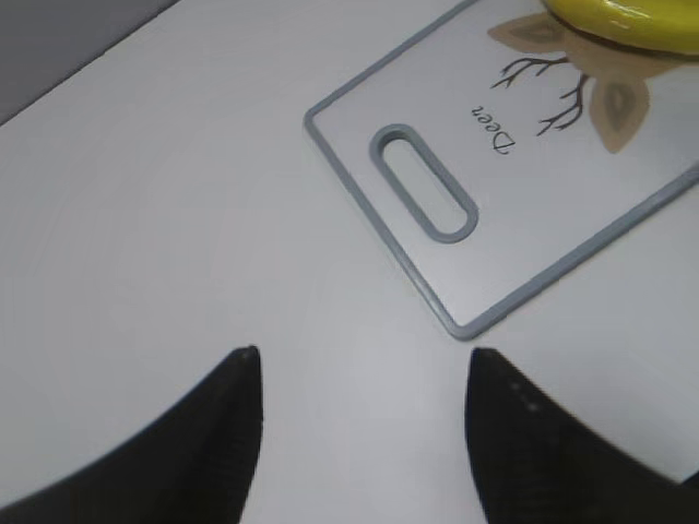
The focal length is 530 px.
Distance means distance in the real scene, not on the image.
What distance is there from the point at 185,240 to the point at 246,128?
110 millimetres

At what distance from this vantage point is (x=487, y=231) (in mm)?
371

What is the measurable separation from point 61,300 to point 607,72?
46.6cm

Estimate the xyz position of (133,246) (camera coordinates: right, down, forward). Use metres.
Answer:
(-0.185, 0.001, 0.455)

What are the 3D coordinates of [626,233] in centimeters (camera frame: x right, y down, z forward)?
(17.9, -0.8, 35.4)

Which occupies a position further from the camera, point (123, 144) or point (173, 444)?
point (123, 144)

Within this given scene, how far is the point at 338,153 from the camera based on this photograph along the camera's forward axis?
0.425 meters

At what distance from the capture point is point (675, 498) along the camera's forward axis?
0.214 feet

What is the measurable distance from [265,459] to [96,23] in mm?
440

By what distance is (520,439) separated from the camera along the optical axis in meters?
0.085

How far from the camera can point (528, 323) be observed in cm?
35.1

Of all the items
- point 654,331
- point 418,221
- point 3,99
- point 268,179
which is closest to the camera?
point 654,331

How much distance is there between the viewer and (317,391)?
373 millimetres

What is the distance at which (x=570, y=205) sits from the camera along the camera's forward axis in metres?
0.362

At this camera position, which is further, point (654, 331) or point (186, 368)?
point (186, 368)

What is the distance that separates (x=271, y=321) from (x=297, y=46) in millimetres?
249

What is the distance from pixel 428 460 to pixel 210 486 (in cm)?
28.2

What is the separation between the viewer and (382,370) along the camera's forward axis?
36.6 centimetres

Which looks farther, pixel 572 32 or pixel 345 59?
pixel 345 59

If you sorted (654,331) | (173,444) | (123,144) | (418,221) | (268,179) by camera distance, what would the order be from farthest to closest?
(123,144) > (268,179) > (418,221) > (654,331) > (173,444)

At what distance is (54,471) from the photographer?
1.334ft

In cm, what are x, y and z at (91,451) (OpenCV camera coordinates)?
(-19.5, 15.4, 40.4)
